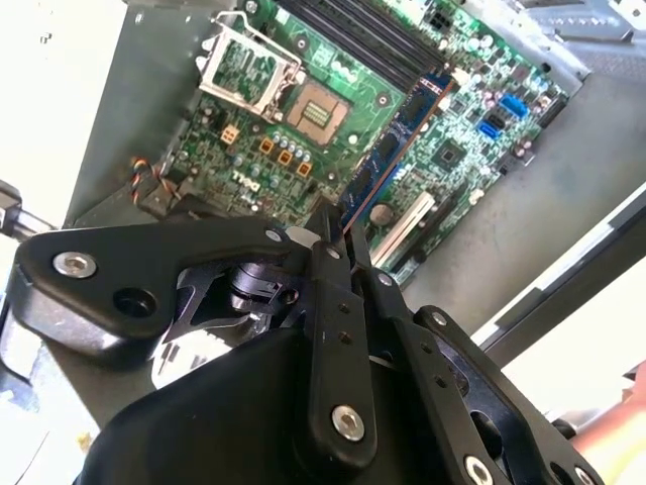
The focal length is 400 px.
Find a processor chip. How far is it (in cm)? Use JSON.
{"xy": [319, 111], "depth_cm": 32.1}
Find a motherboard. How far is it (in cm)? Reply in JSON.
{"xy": [301, 95], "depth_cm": 31.3}
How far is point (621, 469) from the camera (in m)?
0.617
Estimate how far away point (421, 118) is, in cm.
13.7
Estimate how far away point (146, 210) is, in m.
0.305
